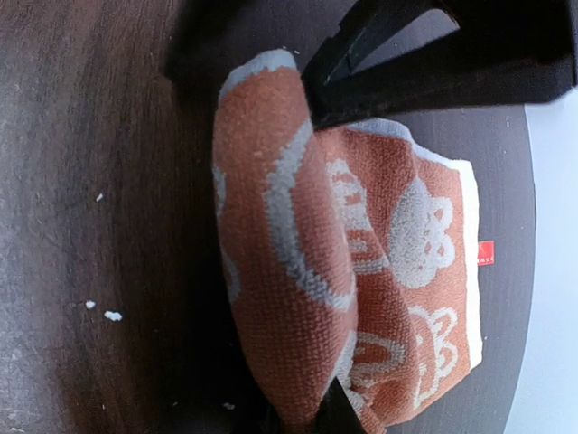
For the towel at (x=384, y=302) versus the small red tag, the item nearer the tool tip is the towel.
